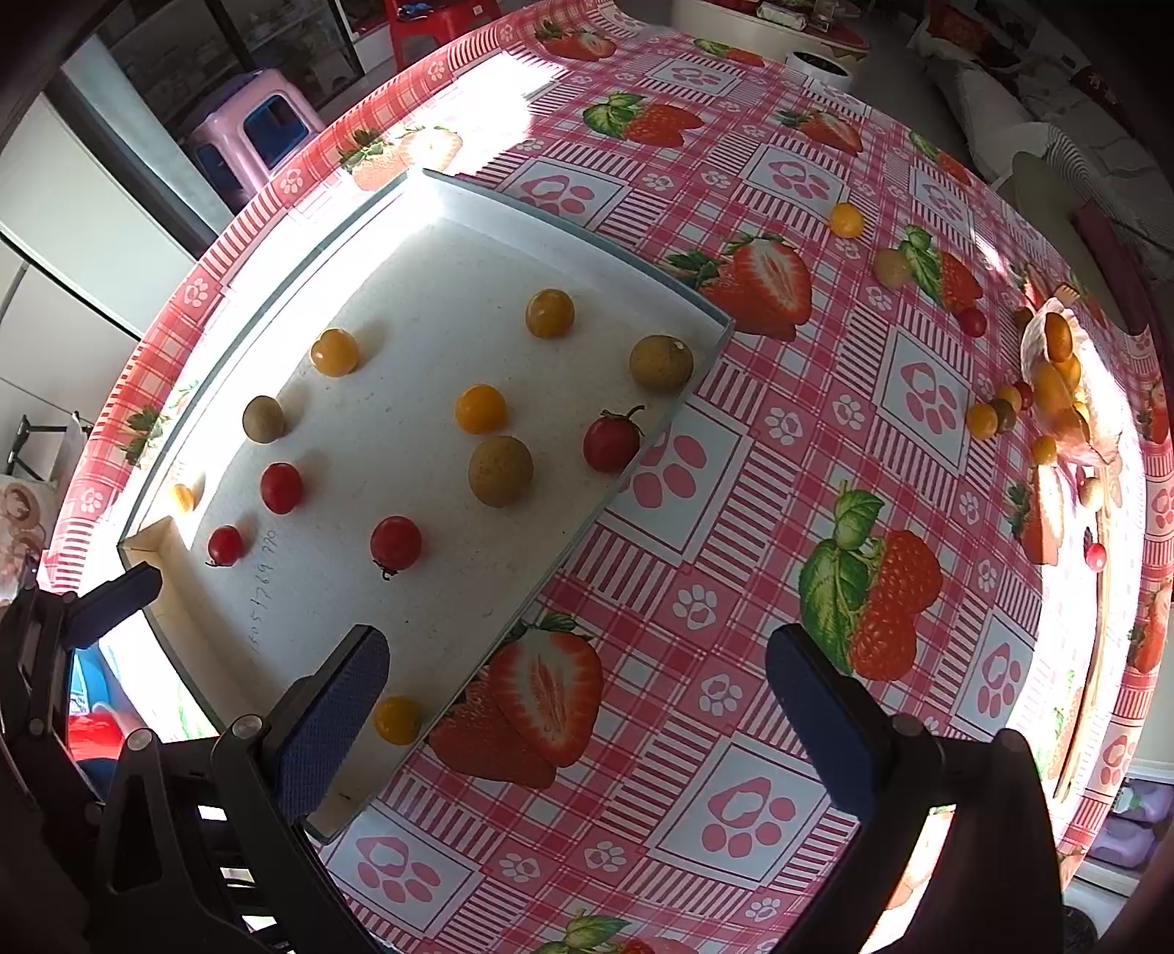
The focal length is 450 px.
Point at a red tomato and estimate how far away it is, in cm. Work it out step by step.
Position in the image: (613, 439)
Endpoints: (610, 473), (614, 413)
Span in the image = sqrt((614 - 610)**2 + (473 - 413)**2) = 60 px
True span ~ 2.4 cm
Depth = focal length * true span / span in the image = 450 * 2.4 / 60 = 18.0 cm
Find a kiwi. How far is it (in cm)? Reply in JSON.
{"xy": [658, 362], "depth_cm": 17.6}
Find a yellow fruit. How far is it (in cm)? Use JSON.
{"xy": [397, 717], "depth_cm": 16.1}
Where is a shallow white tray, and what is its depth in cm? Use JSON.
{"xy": [434, 273], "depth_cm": 21.4}
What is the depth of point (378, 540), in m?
0.169
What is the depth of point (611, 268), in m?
0.189
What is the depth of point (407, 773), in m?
0.169
